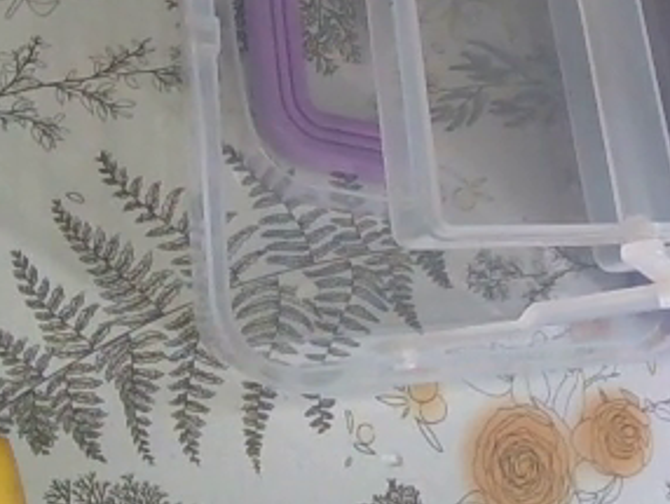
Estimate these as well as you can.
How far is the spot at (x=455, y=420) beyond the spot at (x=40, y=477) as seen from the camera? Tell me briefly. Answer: Roughly 48 mm farther from the camera.
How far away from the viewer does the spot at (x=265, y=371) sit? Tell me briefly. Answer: 278 mm.
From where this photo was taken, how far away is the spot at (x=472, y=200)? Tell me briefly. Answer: The camera is 319 mm from the spot at (x=472, y=200).
